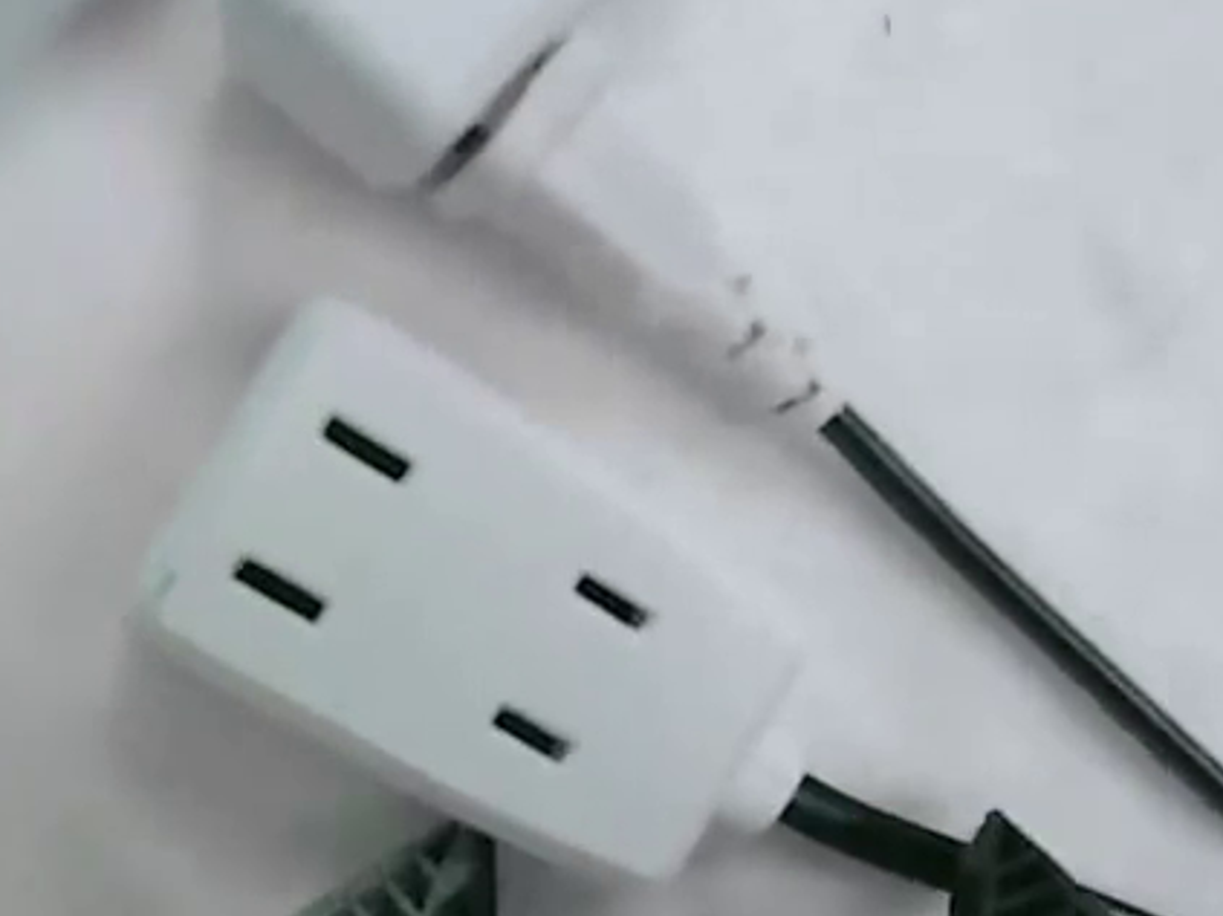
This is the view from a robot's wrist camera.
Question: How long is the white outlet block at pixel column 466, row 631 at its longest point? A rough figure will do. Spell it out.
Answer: Five centimetres.

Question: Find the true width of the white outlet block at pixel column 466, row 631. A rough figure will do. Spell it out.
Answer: Three centimetres.

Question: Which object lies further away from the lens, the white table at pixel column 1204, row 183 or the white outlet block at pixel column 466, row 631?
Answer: The white table.

